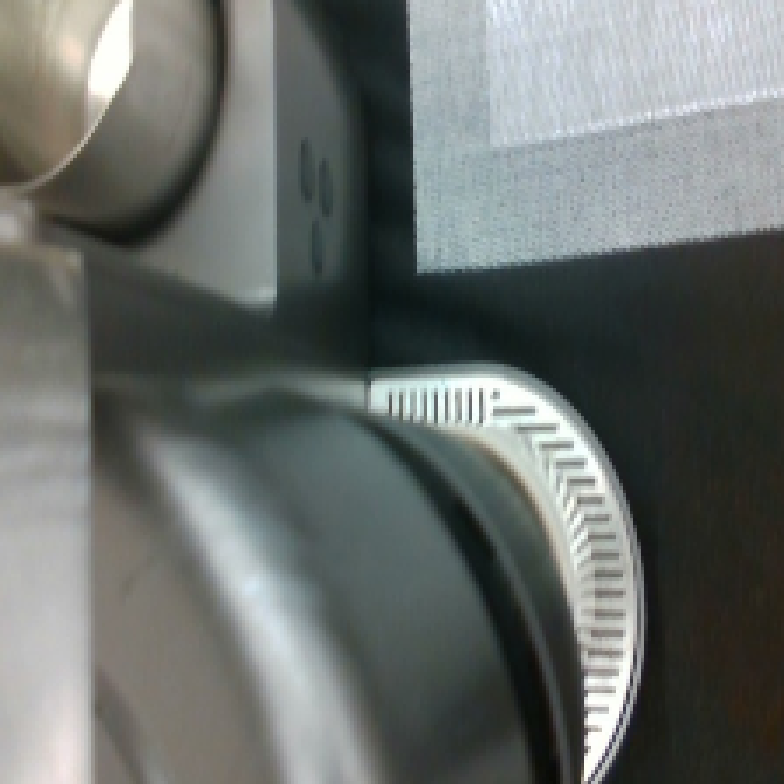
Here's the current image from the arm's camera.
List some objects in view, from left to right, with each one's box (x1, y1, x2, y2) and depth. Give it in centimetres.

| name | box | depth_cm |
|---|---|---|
| stainless steel cup | [0, 0, 220, 231] | 27.7 |
| white cloth | [410, 0, 784, 273] | 43.0 |

